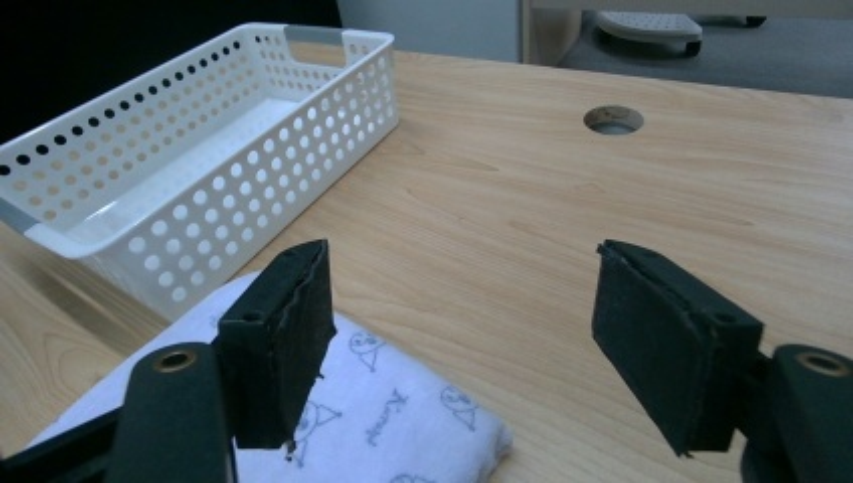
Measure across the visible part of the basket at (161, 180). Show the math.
Physical size ≈ 27.1 cm
Edge pixels: (52, 251), (391, 79)
Size in the image = √((391 − 52)² + (251 − 79)²) = 380 px
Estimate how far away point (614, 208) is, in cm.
30.6
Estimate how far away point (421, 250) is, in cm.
30.4
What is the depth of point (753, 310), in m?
0.23
